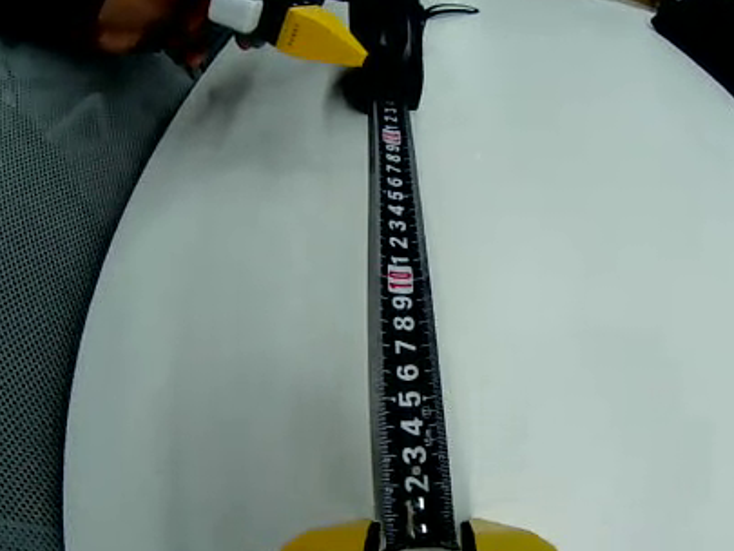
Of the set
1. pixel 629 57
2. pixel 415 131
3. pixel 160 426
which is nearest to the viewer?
pixel 160 426

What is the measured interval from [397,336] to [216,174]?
0.553ft

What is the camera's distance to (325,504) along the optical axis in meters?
0.123

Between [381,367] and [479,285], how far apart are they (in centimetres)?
5.8

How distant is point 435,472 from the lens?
0.115 meters

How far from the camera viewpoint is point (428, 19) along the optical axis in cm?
34.4

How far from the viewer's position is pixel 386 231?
0.175 metres

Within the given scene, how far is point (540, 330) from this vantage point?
0.147m

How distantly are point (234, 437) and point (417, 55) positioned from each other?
0.768 ft

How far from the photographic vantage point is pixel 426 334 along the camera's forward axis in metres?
0.146

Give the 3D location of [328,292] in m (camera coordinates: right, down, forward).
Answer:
(-0.017, 0.007, 0.172)

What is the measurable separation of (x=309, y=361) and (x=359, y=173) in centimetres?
11.0

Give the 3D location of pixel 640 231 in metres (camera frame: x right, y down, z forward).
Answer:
(0.144, -0.030, 0.169)

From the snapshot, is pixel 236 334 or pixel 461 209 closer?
pixel 236 334

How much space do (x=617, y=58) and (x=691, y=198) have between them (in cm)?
20.7

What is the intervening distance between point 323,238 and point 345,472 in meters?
0.109

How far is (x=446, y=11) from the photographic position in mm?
346

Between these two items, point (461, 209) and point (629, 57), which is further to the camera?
point (629, 57)

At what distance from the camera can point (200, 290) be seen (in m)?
0.184

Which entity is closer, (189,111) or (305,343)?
(305,343)

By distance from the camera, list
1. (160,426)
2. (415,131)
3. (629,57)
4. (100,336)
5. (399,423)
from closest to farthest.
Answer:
(399,423)
(160,426)
(100,336)
(415,131)
(629,57)

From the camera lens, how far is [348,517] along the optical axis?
11.9 centimetres

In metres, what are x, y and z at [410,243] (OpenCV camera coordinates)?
(0.019, -0.014, 0.171)
